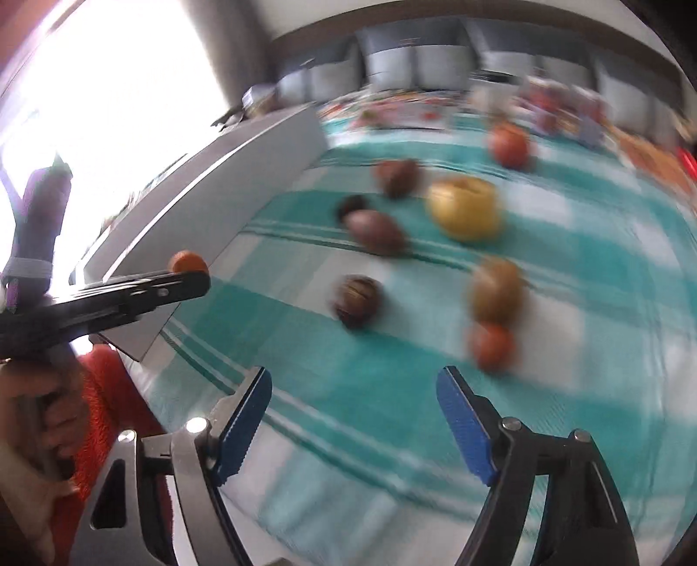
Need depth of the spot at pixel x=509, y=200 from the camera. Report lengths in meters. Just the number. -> 0.251
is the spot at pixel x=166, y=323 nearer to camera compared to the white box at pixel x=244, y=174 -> yep
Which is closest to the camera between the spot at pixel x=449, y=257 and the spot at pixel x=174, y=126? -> spot at pixel x=449, y=257
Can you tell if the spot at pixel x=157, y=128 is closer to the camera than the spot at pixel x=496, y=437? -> nope
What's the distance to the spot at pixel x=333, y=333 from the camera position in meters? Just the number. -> 0.209
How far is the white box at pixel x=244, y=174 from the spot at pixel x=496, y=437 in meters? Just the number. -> 0.392
